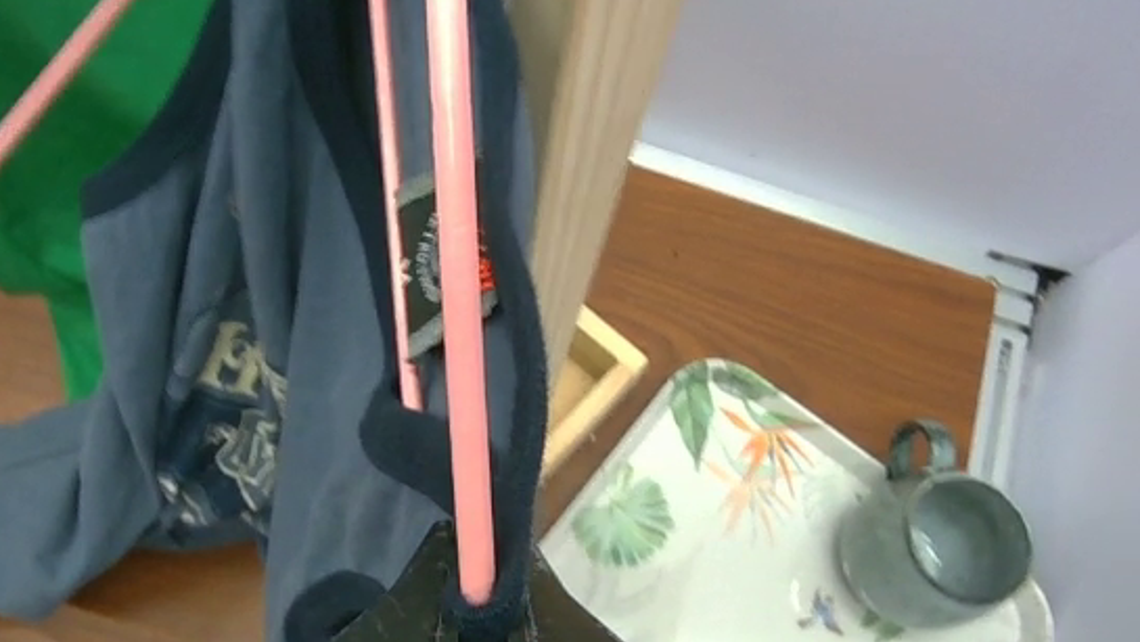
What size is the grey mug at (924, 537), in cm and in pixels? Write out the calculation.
Physical span: about 10.3 cm
Edge pixels: (858, 597), (986, 483)
Span in the image = sqrt((986 - 858)^2 + (597 - 483)^2) = 171 px
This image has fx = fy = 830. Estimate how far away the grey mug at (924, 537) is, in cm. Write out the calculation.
Depth = focal length * physical span / span in the image = 830 * 10.3 / 171 = 50.0 cm
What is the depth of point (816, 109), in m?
0.593
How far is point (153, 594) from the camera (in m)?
0.535
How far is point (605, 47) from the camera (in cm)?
17.6
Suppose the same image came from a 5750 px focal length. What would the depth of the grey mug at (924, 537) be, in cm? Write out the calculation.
Depth = focal length * physical span / span in the image = 5750 * 10.3 / 171 = 346.3 cm
